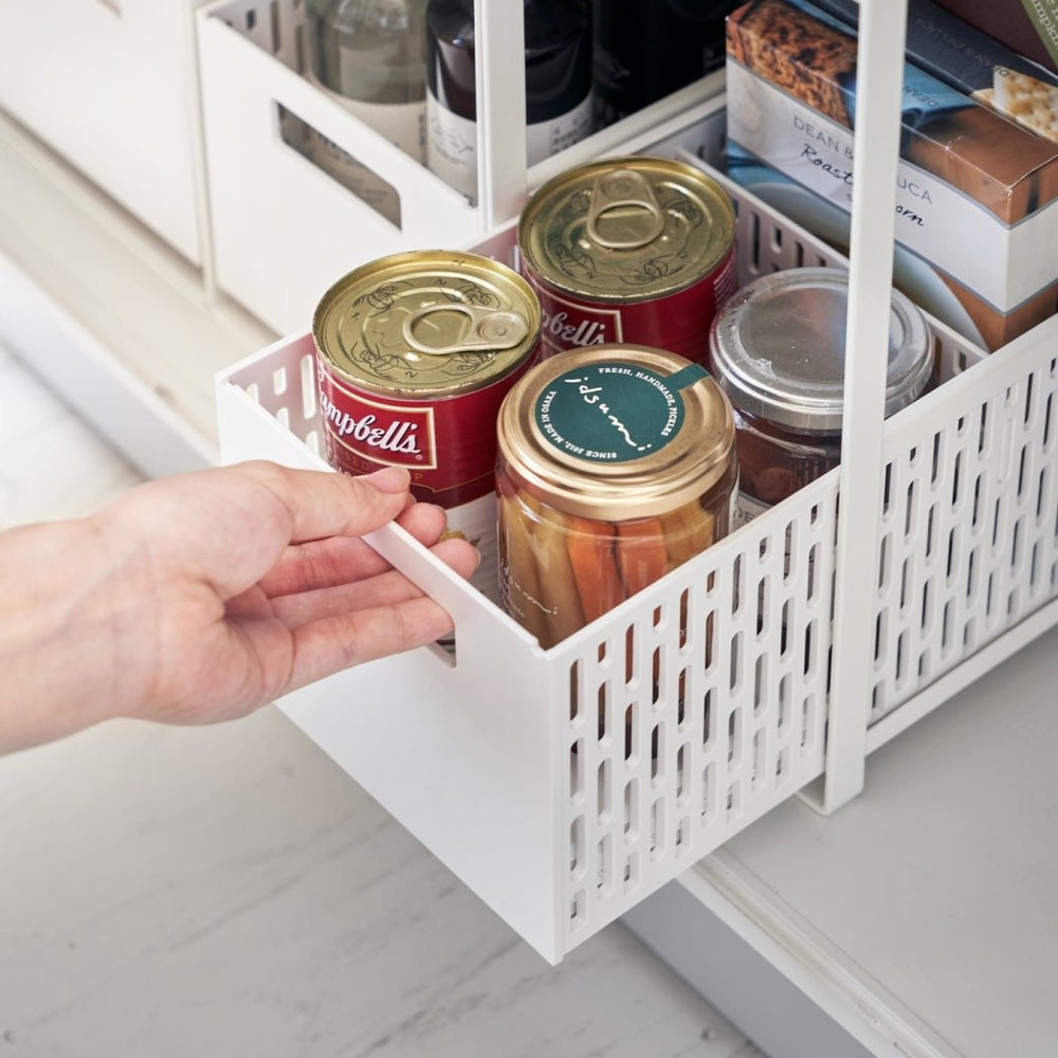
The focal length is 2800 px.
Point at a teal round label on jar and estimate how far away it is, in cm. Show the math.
Position in the image: (614, 409)
Edge pixels: (537, 420), (707, 374)
Apparent size = √((707 - 537)² + (420 - 374)²) = 176 px
True size ≈ 4.9 cm
Depth = focal length · true size / apparent size = 2800 · 4.9 / 176 = 78.0 cm
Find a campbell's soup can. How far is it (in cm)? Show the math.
Position in the image: (426, 378)
Edge pixels: (411, 254), (490, 597)
Apparent size = √((490 - 411)² + (597 - 254)²) = 352 px
True size ≈ 10.2 cm
Depth = focal length · true size / apparent size = 2800 · 10.2 / 352 = 81.1 cm
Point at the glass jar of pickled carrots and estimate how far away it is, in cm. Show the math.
Position in the image: (606, 480)
Edge pixels: (526, 628), (674, 353)
Apparent size = √((674 - 526)² + (628 - 353)²) = 312 px
True size ≈ 8.7 cm
Depth = focal length · true size / apparent size = 2800 · 8.7 / 312 = 78.1 cm
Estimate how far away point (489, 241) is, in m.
0.881
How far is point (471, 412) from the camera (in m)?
0.796
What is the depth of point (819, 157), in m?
0.901
